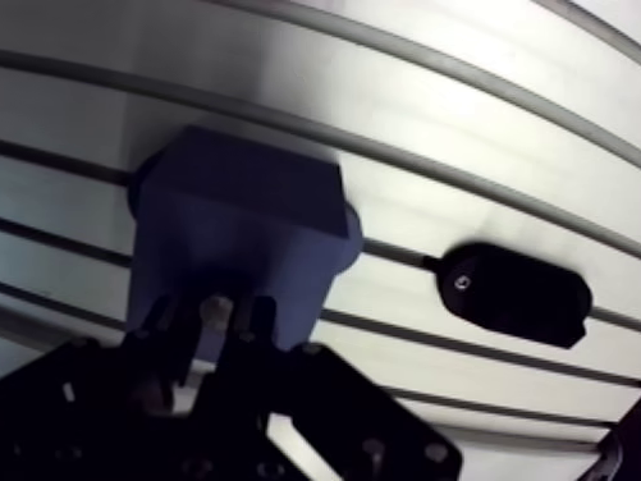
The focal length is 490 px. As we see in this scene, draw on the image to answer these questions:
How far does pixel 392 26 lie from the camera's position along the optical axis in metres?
0.196

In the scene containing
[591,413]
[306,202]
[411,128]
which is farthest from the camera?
[591,413]

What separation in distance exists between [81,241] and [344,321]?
158 millimetres

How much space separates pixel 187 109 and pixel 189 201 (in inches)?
2.86

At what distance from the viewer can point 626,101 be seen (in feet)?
0.687

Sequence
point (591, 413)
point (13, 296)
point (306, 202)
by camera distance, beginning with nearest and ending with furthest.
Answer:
point (306, 202) → point (13, 296) → point (591, 413)

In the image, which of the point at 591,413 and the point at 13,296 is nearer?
the point at 13,296

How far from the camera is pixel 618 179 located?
23.2cm

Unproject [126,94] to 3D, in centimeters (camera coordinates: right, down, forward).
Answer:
(-9.1, -6.9, 21.0)

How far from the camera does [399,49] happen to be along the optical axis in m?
0.208

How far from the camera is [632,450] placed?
1994 mm

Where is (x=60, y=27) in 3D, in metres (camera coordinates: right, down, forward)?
(-0.120, -0.101, 0.190)

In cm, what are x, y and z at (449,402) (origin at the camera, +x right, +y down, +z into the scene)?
(9.1, 11.3, 32.3)

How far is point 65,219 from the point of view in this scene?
0.242 meters

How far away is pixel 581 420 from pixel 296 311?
30.3cm

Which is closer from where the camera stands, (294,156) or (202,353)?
(202,353)

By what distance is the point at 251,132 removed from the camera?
22.1 cm

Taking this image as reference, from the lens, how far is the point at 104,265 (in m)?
0.258

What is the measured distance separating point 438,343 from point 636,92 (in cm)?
18.8

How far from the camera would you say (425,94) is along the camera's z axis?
212mm

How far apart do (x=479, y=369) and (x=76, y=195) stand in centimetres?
26.4

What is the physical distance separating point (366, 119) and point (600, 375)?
0.873ft

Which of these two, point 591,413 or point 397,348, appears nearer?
point 397,348
